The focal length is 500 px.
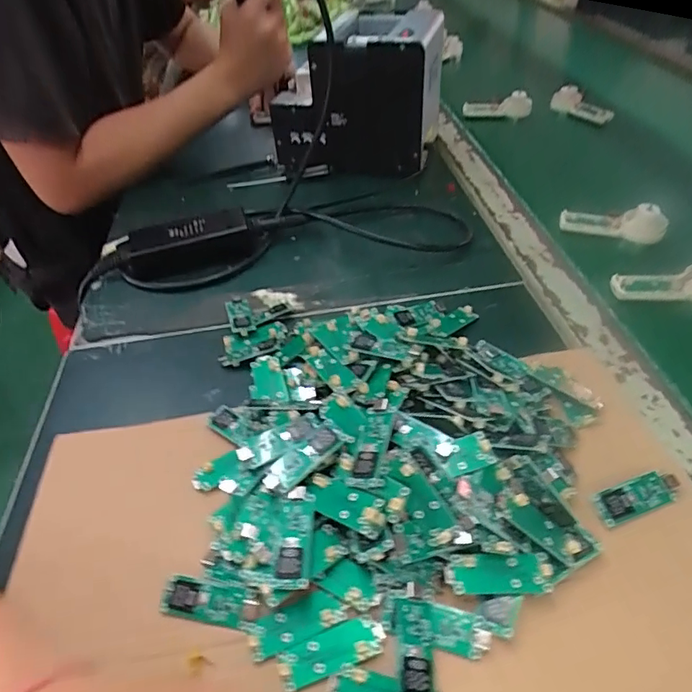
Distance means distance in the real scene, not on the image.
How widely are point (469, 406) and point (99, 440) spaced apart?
0.255 meters

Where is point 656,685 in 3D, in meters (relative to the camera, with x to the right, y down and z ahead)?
(0.148, 0.162, 0.240)

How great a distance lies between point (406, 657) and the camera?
23.3 cm

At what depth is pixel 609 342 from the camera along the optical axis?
0.387m

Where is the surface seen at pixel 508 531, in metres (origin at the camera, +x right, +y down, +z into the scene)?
(0.083, 0.095, 0.257)

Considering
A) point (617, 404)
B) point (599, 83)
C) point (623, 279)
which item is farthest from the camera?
point (599, 83)

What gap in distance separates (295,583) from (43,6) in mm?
510

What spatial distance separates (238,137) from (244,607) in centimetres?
61.3

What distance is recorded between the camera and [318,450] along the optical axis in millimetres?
288

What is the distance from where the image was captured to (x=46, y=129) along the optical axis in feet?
1.741

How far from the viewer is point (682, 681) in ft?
0.784

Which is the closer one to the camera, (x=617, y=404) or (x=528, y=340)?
(x=617, y=404)

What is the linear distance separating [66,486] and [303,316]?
8.57 inches

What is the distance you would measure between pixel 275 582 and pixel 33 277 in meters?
0.672

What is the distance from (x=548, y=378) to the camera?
34.7cm

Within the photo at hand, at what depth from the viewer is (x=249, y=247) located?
1.626 ft

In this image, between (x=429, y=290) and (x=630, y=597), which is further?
(x=429, y=290)

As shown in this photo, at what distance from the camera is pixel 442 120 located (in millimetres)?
710

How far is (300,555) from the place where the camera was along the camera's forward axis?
0.260 metres

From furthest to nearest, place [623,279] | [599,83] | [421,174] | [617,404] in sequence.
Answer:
[599,83], [421,174], [623,279], [617,404]

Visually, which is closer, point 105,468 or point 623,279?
point 105,468

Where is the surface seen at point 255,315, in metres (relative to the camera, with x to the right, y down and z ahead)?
(-0.077, -0.026, 0.428)

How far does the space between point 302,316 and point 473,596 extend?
25.2cm
